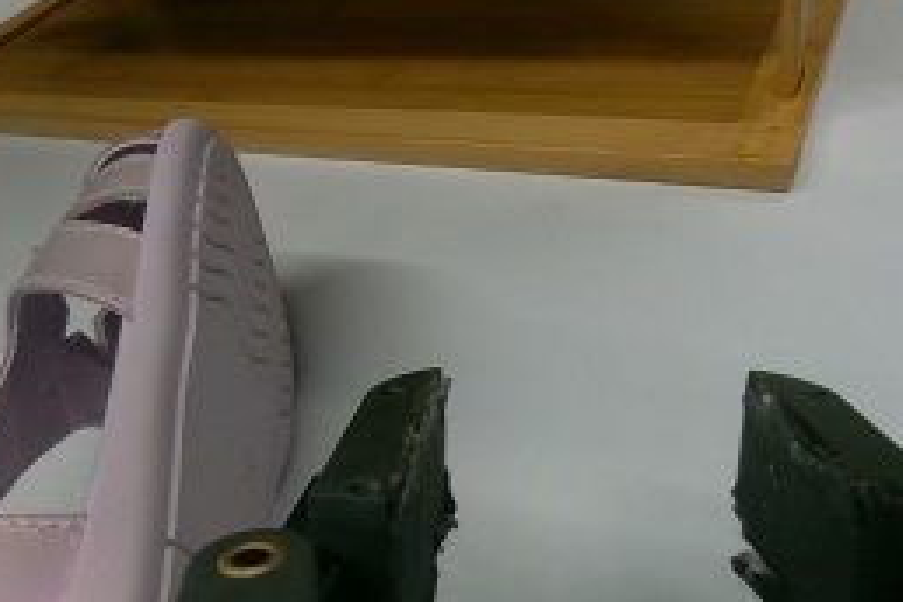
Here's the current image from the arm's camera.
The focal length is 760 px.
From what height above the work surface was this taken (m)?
0.141 meters
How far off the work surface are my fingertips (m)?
0.052 meters
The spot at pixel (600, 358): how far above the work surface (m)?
0.000 meters
